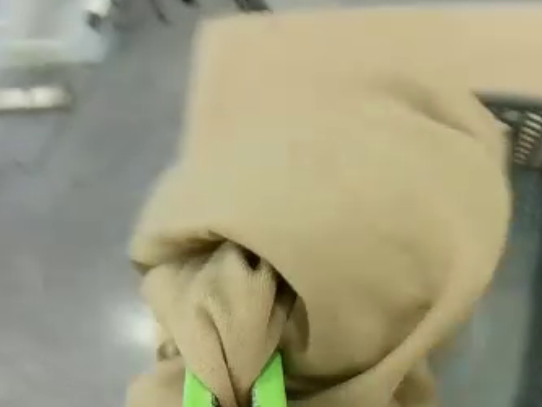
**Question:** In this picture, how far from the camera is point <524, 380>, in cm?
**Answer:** Roughly 42.7cm.

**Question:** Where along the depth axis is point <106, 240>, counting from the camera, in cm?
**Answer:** About 158.1cm.

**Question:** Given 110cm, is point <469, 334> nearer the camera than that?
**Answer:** Yes

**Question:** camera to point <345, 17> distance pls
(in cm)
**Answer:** Somewhere near 53.7cm.

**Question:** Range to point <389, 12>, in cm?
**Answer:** It's roughly 52.6cm from the lens.

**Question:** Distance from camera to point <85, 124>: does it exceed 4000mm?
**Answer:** No

